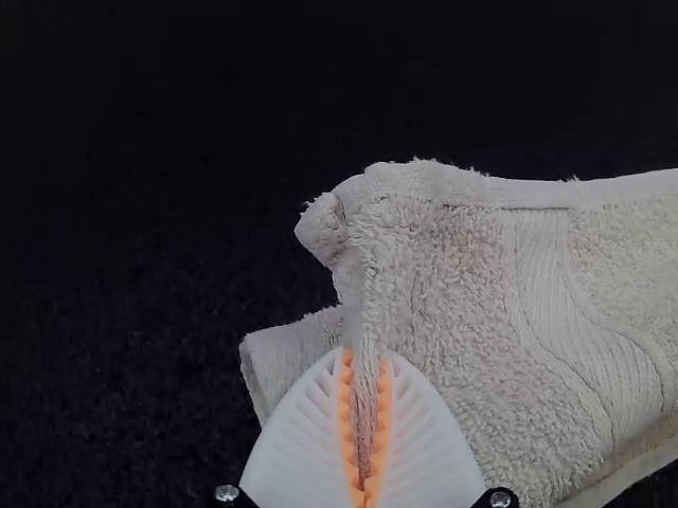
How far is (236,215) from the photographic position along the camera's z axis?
20.8cm

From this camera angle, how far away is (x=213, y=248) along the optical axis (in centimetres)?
19.9

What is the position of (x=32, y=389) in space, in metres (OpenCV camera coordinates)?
(-0.113, 0.042, 0.160)

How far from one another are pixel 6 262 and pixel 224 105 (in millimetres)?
120

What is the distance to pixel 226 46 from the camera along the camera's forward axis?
272 millimetres

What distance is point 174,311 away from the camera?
183mm

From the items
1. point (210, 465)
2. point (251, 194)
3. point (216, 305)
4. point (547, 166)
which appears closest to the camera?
point (210, 465)

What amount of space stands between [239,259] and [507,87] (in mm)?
158

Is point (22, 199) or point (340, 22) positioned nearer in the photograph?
point (22, 199)

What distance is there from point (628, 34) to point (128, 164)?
1.032 ft

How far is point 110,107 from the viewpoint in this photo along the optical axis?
0.790 feet

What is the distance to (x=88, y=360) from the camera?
169mm

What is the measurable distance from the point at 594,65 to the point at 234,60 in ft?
0.65

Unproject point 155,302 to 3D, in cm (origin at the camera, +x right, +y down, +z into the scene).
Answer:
(-7.2, 1.3, 18.5)

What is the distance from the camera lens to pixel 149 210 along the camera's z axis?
207 mm

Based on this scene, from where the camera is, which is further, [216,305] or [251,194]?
[251,194]

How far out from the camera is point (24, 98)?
0.24 m

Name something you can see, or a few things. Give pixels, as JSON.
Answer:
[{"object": "towel", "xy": [455, 319]}]
